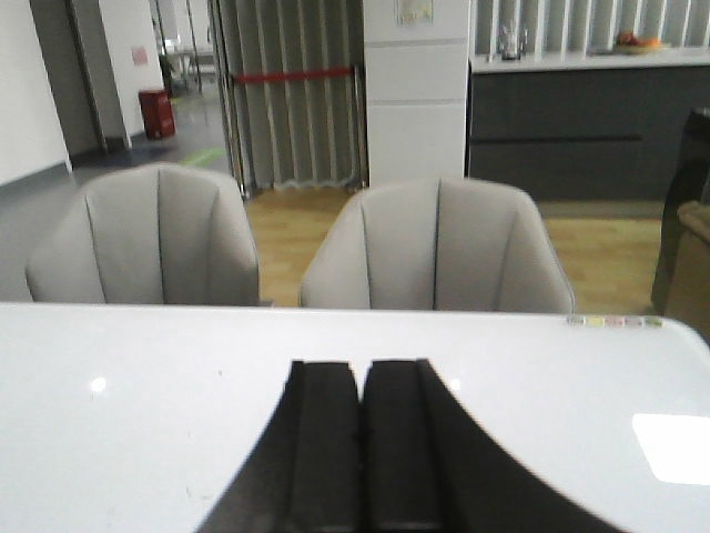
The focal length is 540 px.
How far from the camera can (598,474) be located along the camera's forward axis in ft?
1.893

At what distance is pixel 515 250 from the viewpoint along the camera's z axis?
96.9 centimetres

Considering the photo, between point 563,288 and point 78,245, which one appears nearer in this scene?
point 563,288

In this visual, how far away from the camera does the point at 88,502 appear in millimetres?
571

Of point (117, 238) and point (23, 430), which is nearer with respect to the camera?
point (23, 430)

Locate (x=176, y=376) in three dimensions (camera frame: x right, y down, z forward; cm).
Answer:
(-24.3, 17.2, 76.5)

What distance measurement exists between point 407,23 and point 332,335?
8.445 ft

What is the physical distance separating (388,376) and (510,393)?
0.641 meters

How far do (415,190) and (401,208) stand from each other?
0.048m

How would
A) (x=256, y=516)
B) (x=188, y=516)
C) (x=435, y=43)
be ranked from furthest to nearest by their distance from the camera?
(x=435, y=43)
(x=188, y=516)
(x=256, y=516)

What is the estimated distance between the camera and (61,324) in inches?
35.96

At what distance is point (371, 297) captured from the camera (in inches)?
41.48

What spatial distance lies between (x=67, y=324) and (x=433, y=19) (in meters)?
2.626

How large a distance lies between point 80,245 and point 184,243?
0.709ft

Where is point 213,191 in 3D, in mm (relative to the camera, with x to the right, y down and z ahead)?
(-301, -136, 1194)

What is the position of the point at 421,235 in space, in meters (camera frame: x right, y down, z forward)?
(0.134, -0.034, 1.048)

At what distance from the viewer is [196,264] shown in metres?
1.210

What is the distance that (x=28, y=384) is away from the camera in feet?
2.505

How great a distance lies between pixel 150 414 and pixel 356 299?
44.9cm

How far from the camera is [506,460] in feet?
0.276

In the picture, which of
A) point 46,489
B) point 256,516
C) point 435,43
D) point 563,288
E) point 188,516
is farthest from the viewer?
point 435,43

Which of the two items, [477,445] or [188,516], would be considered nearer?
[477,445]

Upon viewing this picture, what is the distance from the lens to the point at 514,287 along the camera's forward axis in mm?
966
